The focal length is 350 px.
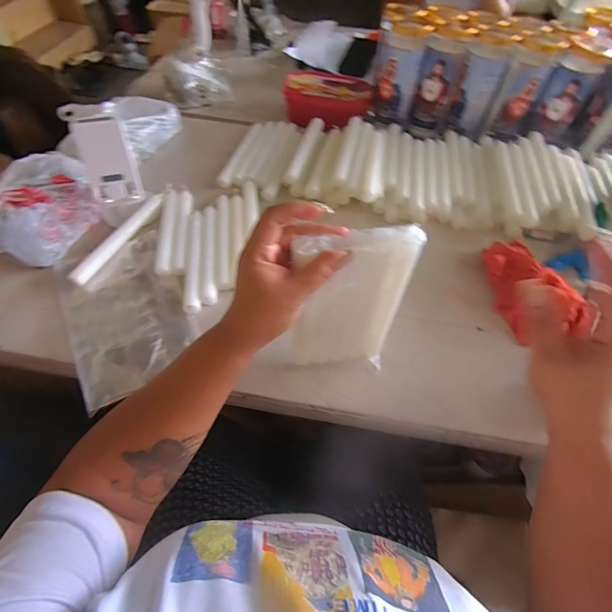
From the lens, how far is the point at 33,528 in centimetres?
23.8

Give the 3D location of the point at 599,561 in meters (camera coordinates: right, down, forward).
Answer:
(0.216, 0.189, 0.245)

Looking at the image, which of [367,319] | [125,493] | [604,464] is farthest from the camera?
[367,319]

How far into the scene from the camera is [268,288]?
275 millimetres

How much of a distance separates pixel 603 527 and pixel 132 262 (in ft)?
1.988

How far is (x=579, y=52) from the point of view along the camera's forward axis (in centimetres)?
62.2

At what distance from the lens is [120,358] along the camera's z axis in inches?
17.20

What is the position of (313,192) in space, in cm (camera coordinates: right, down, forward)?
(1.3, -19.6, 61.5)

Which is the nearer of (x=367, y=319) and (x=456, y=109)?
(x=367, y=319)

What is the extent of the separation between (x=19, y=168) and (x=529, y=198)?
2.613ft

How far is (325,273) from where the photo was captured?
0.938ft

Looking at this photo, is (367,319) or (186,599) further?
(367,319)

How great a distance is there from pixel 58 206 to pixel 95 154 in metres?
0.096

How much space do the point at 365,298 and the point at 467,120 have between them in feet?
1.949

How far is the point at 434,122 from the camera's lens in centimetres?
73.6

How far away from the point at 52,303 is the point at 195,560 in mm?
430

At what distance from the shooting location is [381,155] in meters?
0.631

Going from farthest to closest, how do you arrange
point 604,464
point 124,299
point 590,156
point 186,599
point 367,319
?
point 590,156
point 124,299
point 367,319
point 604,464
point 186,599

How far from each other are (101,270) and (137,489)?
0.356 meters

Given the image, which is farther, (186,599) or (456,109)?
(456,109)

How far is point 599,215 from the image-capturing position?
1.848ft

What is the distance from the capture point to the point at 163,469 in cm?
29.3

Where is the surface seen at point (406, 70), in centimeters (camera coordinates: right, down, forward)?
(19.0, -44.6, 68.4)
